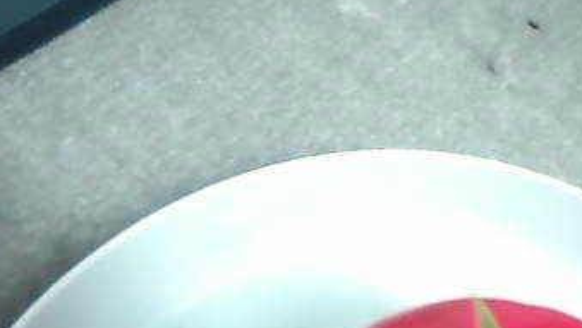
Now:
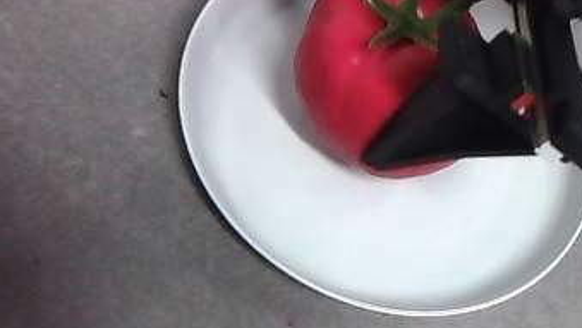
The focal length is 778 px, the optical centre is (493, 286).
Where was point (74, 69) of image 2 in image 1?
out of view
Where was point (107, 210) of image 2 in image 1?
out of view
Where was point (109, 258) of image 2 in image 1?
out of view
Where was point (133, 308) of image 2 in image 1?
out of view
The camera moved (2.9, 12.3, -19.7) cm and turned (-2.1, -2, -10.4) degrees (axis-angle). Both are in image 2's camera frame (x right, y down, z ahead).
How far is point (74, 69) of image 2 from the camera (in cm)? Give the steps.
Same point in image 1: out of view, so can't triangulate
Estimated depth ≈ 31.7 cm
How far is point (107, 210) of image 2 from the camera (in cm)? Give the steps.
Same point in image 1: out of view, so can't triangulate
Estimated depth ≈ 30.4 cm
